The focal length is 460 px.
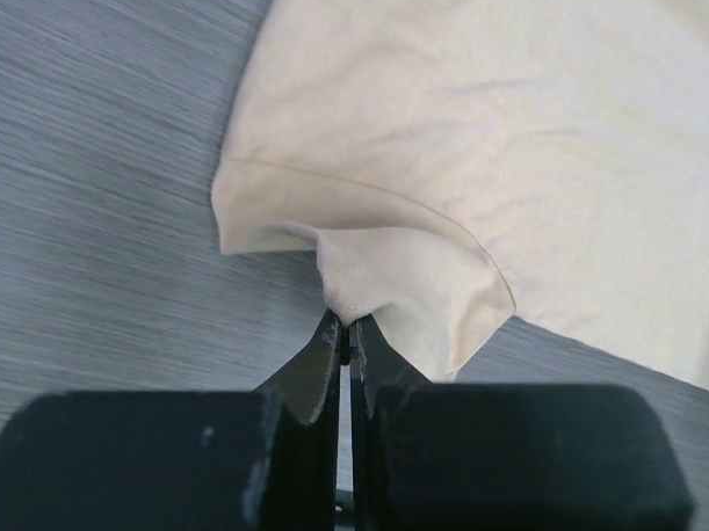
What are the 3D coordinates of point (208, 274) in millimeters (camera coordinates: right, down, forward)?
(-73, 4, 228)

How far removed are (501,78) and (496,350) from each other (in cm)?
17.2

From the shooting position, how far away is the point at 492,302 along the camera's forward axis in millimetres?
279

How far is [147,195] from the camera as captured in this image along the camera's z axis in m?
0.22

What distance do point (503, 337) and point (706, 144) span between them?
0.779 ft

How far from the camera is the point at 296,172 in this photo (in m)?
0.24

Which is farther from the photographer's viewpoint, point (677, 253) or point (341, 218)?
point (677, 253)

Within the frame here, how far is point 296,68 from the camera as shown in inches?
9.30

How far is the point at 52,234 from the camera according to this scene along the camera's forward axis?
0.20m

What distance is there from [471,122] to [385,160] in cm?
6.3

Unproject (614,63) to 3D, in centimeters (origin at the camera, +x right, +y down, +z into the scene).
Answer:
(18.2, -14.2, 31.4)

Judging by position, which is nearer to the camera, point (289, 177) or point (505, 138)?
point (289, 177)

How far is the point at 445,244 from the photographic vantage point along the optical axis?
254 mm

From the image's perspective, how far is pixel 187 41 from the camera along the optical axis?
0.22 m

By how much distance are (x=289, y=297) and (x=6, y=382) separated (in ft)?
0.43

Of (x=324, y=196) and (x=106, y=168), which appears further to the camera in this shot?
(x=324, y=196)

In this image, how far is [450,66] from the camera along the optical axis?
0.27 meters

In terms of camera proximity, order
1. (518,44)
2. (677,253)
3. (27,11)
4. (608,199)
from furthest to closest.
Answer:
(677,253), (608,199), (518,44), (27,11)

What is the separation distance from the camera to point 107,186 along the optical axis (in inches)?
8.28

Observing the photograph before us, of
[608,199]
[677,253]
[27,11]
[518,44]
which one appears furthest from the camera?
[677,253]

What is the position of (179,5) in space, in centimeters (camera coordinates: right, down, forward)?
(-8.4, -12.4, 21.6)

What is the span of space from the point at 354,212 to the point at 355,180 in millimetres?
18

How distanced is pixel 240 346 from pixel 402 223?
0.11 metres
